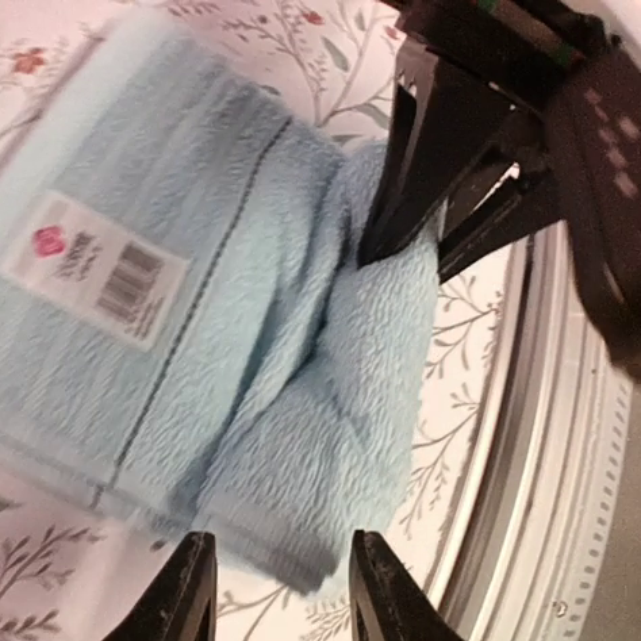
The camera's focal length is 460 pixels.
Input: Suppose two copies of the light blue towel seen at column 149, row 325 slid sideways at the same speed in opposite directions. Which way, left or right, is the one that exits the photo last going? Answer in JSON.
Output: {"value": "right"}
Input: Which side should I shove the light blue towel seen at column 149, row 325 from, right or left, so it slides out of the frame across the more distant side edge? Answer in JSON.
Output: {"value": "left"}
